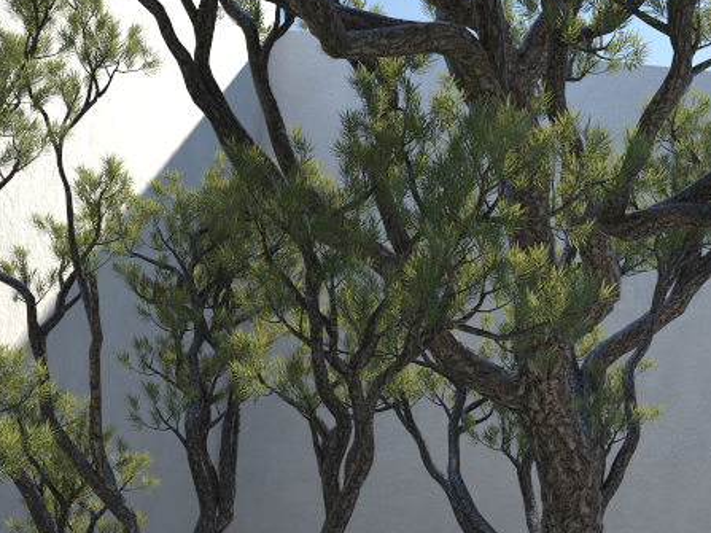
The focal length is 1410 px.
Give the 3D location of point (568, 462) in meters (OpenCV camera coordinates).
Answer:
(0.40, 0.37, 2.64)

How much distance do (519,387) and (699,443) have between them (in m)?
2.93

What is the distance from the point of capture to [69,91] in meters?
3.06

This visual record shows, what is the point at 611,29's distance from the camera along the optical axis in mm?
2020

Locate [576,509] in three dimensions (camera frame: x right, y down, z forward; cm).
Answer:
(42, 46, 262)

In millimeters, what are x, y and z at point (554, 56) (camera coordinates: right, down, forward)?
(311, -324, 2249)

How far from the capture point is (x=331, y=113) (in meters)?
5.90

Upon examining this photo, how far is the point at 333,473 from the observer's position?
232 centimetres

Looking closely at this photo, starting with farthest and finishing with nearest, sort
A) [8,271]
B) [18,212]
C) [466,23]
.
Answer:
[18,212], [8,271], [466,23]

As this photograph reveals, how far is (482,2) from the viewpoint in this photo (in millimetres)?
2222

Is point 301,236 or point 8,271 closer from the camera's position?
point 301,236

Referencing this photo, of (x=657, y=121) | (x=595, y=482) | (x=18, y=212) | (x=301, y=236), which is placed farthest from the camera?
(x=18, y=212)

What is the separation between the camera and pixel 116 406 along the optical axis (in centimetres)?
482

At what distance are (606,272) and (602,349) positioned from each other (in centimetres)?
60

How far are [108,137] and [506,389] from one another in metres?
2.29

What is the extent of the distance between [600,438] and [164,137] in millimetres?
2620

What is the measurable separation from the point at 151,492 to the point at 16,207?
1.50 meters

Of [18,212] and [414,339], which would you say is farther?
[18,212]

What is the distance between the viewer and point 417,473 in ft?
18.4

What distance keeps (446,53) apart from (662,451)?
3.49 meters

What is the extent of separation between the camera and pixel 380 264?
260 centimetres

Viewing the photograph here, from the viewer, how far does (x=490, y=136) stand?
178 cm

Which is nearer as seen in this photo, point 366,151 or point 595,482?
point 366,151
